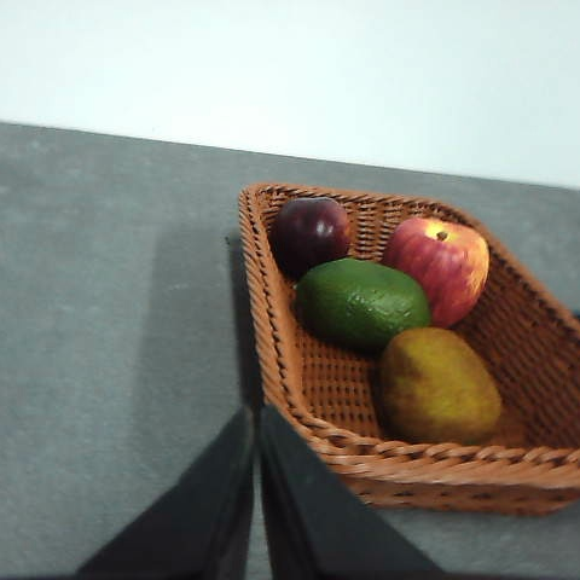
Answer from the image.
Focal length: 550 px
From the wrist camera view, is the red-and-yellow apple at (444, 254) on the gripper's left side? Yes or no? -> no
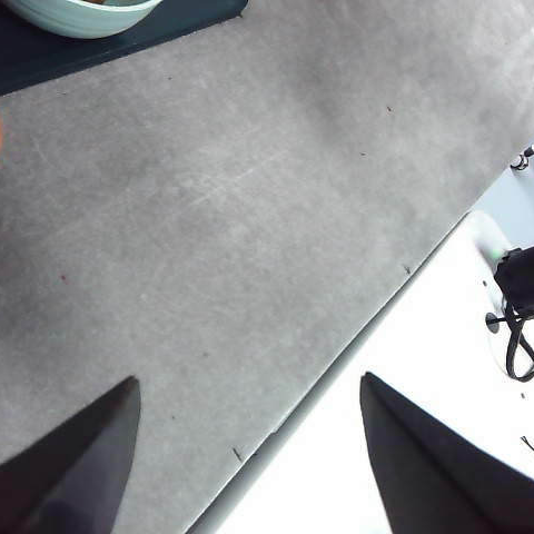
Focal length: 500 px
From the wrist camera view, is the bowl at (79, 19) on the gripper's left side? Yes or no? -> yes
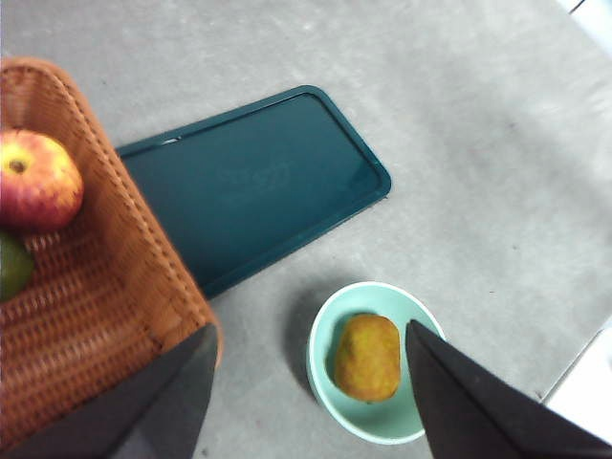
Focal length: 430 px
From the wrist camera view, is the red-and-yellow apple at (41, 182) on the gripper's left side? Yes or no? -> yes
